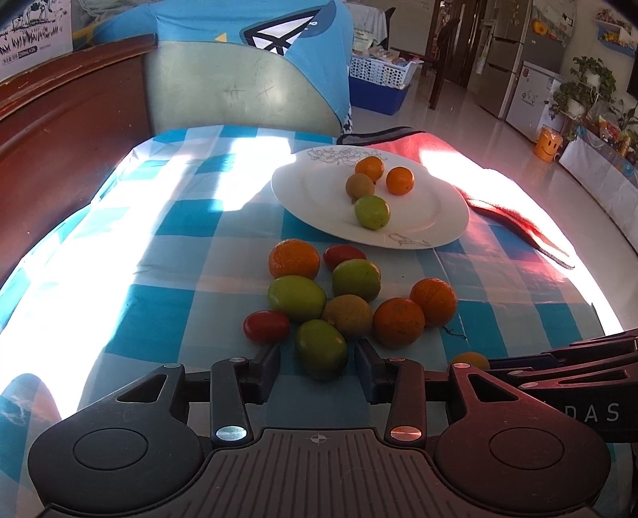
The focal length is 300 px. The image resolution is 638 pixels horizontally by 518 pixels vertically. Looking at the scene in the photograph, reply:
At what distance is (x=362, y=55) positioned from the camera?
1.37 meters

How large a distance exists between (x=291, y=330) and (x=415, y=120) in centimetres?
186.0

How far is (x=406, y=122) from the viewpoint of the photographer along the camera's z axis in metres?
1.56

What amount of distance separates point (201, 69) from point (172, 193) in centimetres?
22.5

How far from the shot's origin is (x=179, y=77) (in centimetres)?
34.1

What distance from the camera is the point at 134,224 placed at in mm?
240

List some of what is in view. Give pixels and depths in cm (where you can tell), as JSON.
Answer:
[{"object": "dark wooden board", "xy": [72, 120]}, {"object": "white plate", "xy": [319, 199], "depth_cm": 27.4}, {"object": "brown fruit", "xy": [360, 186], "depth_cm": 27.1}, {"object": "green fruit", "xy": [372, 212], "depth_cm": 23.6}, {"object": "red cloth", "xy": [499, 199], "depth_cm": 31.2}]

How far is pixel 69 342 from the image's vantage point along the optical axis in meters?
0.15

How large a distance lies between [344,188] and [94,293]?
254 mm

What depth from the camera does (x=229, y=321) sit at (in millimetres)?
182

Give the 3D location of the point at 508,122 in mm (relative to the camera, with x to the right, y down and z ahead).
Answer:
(1875, -1531, 2244)

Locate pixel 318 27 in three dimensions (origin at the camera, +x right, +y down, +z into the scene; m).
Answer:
(-0.003, -0.335, 0.299)

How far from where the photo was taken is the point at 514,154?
5.372 ft

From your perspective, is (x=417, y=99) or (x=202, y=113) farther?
(x=417, y=99)

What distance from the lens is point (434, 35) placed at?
10.161 feet

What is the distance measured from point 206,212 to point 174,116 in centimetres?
26.9

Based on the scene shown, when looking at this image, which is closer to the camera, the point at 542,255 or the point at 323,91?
the point at 542,255

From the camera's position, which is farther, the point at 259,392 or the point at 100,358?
the point at 100,358
